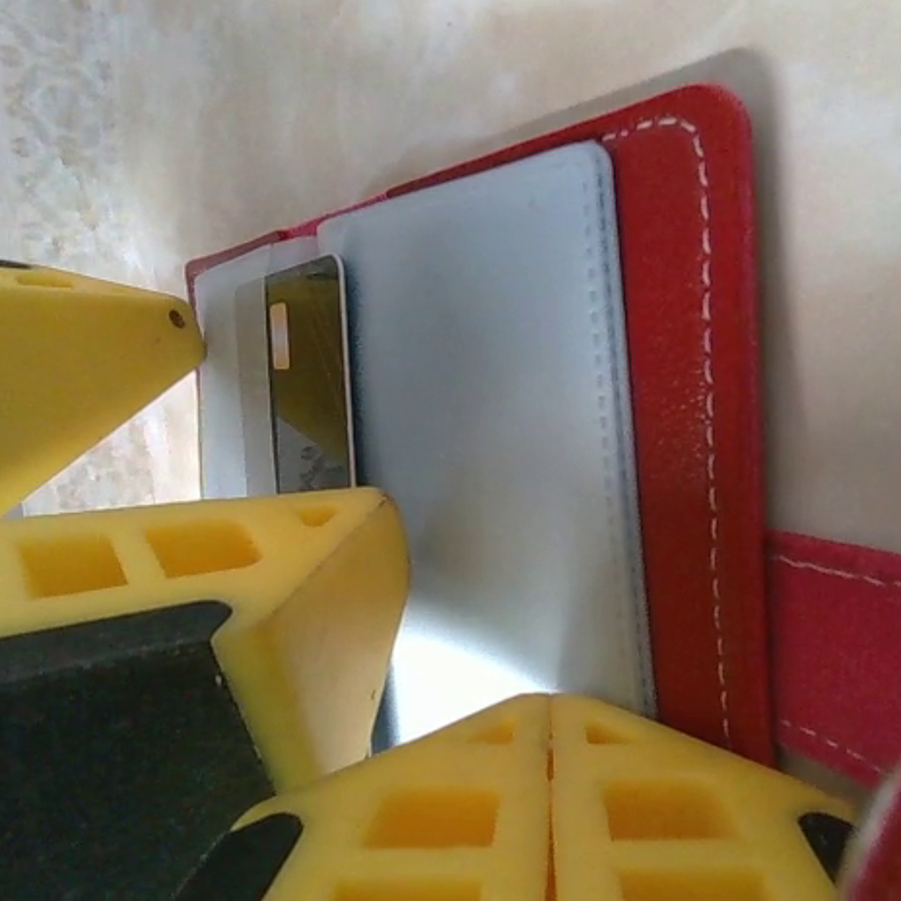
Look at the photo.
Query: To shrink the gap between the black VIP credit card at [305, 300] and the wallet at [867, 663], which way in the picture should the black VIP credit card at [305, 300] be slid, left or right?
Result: right
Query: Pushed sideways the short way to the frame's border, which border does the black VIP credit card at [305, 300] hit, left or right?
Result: left
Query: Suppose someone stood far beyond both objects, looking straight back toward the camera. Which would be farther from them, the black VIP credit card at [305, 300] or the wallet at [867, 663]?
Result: the wallet
